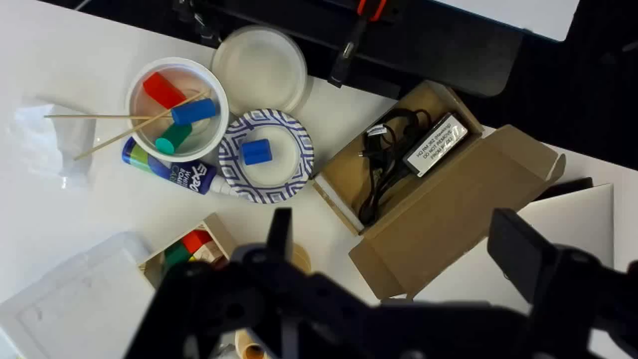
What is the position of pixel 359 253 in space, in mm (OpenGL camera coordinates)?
(62, -115, -580)

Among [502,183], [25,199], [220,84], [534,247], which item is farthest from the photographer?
[25,199]

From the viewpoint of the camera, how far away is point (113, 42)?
0.59m

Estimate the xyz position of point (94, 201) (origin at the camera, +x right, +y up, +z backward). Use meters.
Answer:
(-0.384, -0.034, -0.621)

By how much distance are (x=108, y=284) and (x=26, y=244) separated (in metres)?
0.17

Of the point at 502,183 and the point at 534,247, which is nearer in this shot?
the point at 534,247

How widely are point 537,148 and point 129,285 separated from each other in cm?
67.4

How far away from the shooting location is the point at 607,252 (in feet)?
2.15

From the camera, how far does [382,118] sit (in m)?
0.61

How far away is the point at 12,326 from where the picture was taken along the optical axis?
21.26 inches

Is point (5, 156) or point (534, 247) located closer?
point (534, 247)

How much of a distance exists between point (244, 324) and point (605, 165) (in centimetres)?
74.4

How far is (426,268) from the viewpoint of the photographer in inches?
19.81

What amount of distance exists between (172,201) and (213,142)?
0.469 feet

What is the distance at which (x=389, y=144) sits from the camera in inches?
24.32

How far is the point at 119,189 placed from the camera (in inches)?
24.40

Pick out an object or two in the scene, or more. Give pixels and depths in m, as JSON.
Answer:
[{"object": "patterned bowl", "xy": [234, 145], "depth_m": 0.607}]

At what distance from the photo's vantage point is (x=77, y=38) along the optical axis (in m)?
0.59
